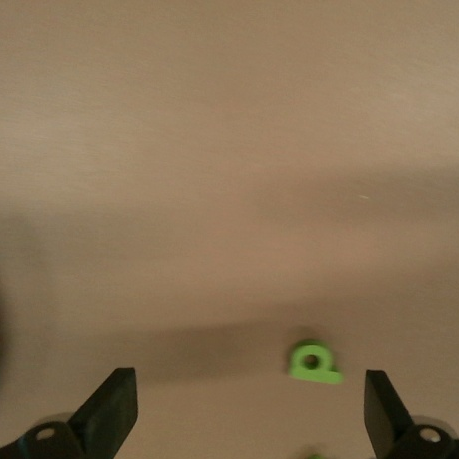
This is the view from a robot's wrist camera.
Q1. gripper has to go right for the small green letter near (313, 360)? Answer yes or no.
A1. yes

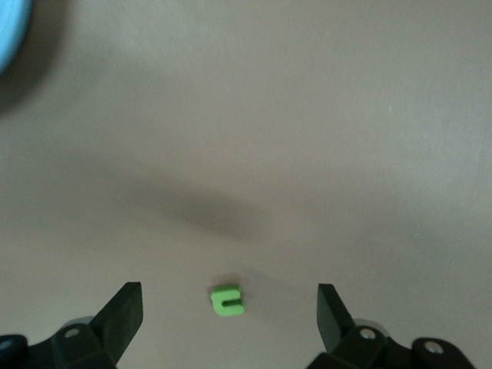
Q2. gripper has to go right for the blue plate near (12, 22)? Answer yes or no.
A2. no

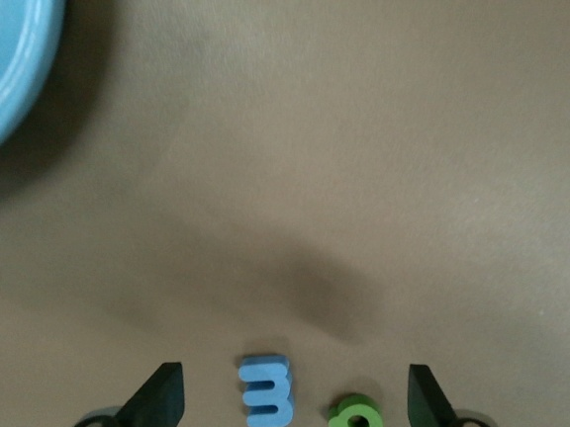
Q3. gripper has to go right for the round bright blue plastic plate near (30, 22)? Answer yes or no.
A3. no

